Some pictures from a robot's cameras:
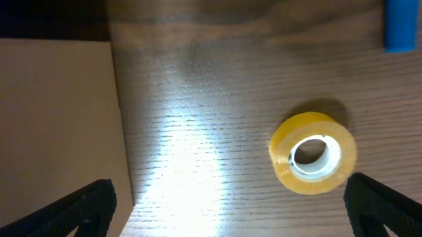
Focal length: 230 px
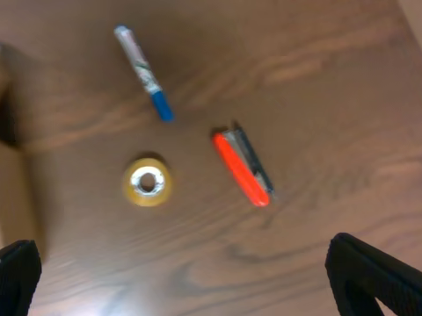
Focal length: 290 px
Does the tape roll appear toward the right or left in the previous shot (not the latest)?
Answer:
right
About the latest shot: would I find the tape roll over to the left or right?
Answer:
left
